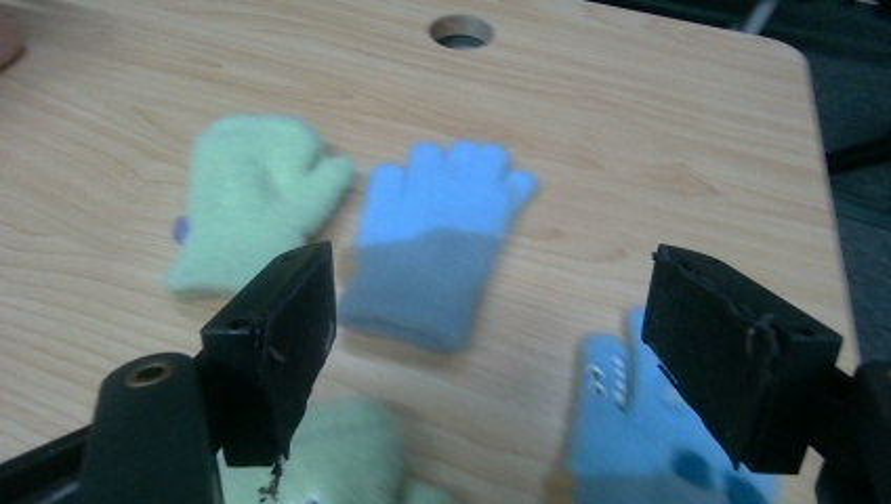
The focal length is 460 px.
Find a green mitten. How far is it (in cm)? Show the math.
Location: (267, 183)
Edge pixels: (190, 196), (319, 223)
Size in the image = √((319 - 190)² + (223 - 196)²) = 132 px
Actual size ≈ 6.7 cm
Depth = focal length × actual size / size in the image = 460 × 6.7 / 132 = 23.3 cm
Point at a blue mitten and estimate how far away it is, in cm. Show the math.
Location: (444, 204)
Edge pixels: (361, 219), (495, 256)
Size in the image = √((495 - 361)² + (256 - 219)²) = 139 px
Actual size ≈ 7.0 cm
Depth = focal length × actual size / size in the image = 460 × 7.0 / 139 = 23.2 cm
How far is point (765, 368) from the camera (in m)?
0.067
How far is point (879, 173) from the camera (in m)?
1.081
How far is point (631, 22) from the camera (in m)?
0.362
